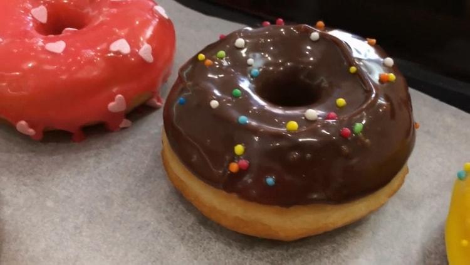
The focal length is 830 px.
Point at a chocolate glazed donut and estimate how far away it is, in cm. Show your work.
Location: (291, 115)
Endpoints: (165, 110), (412, 121)
Apparent size = √((412 − 165)² + (121 − 110)²) = 247 px
Real size ≈ 8.9 cm
Distance = focal length × real size / apparent size = 830 × 8.9 / 247 = 29.9 cm
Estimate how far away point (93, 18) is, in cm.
36.3
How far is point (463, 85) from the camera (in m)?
0.384
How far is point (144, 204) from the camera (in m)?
0.328
